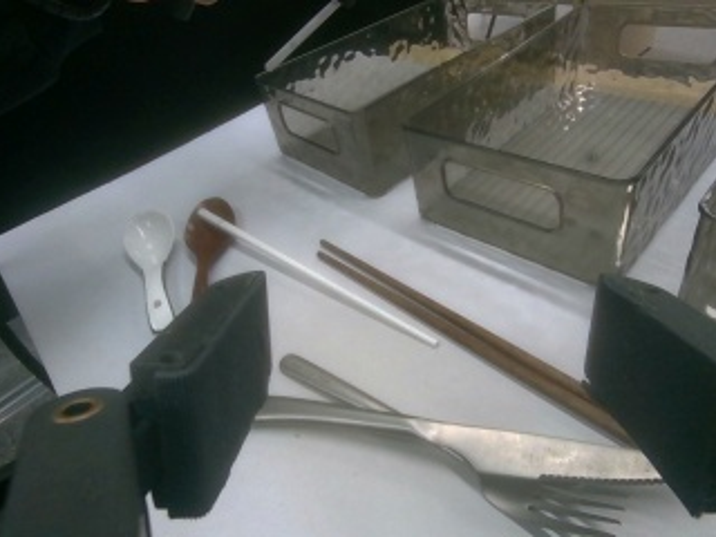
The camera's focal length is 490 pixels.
Prompt: What's the camera depth reading for the metal knife located at (470, 437)? (in centimeters)
If it isn't there, say "none".
Response: 21.5 centimeters

Prompt: Give the pixel coordinates of a white ceramic spoon. If it isn't there, say "none".
Response: (151, 251)

Prompt: how far is it the surface at (457, 497) to the surface at (135, 151)
(in centimeters)
Response: 112.7 centimeters

Prompt: Need depth of the brown spoon from the camera. (in centimeters)
If it isn't there, say "none".
Response: 39.7 centimeters

